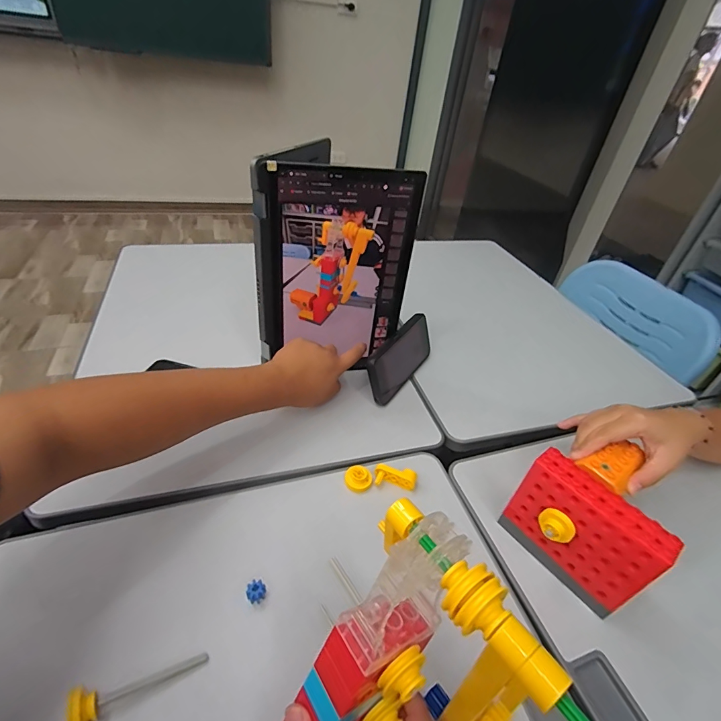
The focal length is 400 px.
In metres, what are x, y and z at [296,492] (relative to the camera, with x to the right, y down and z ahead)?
(-0.074, 0.153, 0.463)

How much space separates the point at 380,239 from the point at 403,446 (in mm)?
276

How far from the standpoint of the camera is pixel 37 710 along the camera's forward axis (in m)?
0.305

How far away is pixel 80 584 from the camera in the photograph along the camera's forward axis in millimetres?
374

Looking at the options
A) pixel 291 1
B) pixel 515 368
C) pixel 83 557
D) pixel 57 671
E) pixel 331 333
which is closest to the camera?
pixel 57 671

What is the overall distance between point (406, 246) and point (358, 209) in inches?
3.42

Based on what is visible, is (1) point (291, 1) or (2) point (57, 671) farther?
(1) point (291, 1)

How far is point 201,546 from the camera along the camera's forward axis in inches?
16.04

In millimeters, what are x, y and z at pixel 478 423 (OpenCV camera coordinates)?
(198, 106, 667)

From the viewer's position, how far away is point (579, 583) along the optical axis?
0.396 meters

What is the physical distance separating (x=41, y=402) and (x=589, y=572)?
1.670ft

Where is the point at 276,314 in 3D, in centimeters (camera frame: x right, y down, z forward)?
(-11.8, -6.5, 55.9)

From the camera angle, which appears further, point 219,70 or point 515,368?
point 219,70

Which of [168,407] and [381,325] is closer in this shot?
[168,407]

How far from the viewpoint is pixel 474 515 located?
0.484m

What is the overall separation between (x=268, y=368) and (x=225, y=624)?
263mm

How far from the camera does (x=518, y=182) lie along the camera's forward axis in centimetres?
174.6

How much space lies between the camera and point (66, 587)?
1.217ft

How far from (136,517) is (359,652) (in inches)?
12.20

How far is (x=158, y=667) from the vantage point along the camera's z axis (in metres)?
0.331

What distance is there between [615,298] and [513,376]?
0.448 m

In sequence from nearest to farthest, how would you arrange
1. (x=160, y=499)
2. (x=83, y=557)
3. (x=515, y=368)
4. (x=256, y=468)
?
(x=83, y=557) → (x=160, y=499) → (x=256, y=468) → (x=515, y=368)

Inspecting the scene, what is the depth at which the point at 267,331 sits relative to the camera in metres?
0.574
